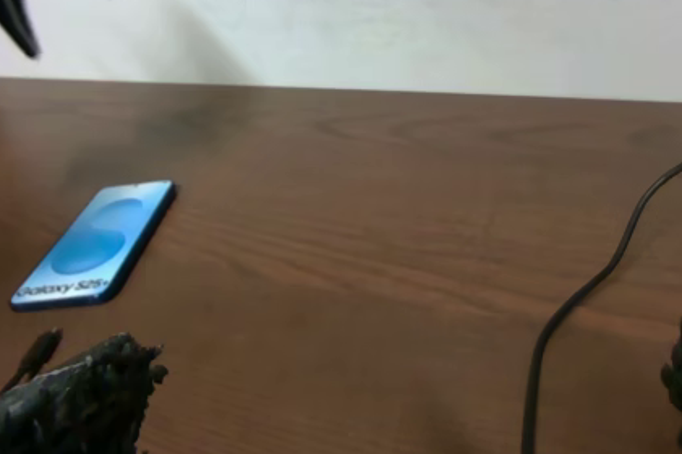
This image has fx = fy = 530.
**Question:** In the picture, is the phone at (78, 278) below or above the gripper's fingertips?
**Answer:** Above.

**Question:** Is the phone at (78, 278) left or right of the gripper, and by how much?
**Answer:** Left 9 inches.

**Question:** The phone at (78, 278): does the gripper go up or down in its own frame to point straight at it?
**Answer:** Down.

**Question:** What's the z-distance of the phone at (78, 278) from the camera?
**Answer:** Around 15 inches.

